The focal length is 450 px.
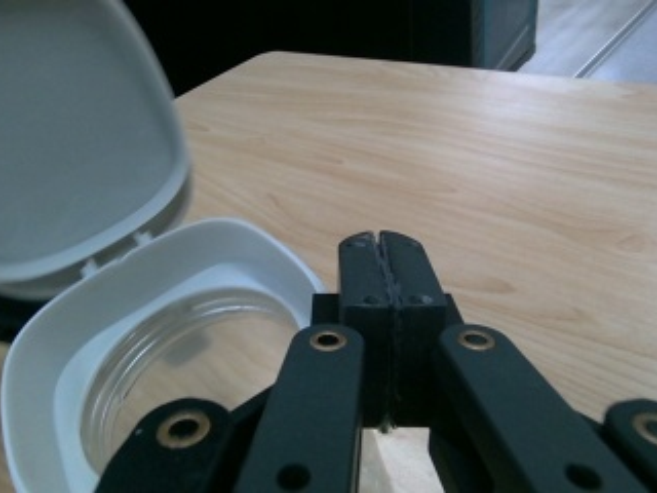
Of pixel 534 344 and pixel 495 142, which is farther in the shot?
pixel 495 142

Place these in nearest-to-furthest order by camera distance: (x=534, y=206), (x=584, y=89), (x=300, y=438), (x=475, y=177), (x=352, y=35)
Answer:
(x=300, y=438) → (x=534, y=206) → (x=475, y=177) → (x=584, y=89) → (x=352, y=35)

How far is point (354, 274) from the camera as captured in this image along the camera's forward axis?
3.54 inches

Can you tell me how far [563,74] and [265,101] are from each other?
171.2 cm

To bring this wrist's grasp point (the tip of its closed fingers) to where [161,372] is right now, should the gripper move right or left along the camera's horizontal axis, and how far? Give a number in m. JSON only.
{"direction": "left", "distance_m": 0.098}

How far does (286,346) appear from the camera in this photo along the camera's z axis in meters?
0.225

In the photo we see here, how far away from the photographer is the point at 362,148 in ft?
1.172

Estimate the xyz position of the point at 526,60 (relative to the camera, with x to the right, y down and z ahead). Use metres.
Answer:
(0.860, -0.806, 1.901)

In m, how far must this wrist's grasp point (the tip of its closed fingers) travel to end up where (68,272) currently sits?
0.118

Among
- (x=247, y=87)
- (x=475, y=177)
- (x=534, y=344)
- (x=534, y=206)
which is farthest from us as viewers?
(x=247, y=87)

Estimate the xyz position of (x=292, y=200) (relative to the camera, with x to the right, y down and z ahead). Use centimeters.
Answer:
(-2.6, -3.3, 32.4)

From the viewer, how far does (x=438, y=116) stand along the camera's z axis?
0.371m

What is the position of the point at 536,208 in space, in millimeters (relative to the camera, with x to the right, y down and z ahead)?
(124, -23, 261)

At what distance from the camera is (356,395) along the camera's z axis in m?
0.060

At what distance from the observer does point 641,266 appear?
8.40 inches

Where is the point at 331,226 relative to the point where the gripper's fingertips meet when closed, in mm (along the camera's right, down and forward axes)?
(-10, -19, 179)

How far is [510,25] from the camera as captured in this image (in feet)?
5.319

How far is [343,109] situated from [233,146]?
0.357ft

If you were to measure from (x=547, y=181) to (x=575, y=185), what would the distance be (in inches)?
0.66

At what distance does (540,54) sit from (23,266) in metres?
2.236

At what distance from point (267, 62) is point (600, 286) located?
489 millimetres

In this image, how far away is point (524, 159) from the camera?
299 mm

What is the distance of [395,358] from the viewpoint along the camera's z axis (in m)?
0.080

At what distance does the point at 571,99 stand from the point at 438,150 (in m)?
0.119

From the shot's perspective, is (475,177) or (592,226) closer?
(592,226)

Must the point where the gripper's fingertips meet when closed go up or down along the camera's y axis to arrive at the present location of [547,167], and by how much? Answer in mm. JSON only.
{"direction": "up", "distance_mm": 58}
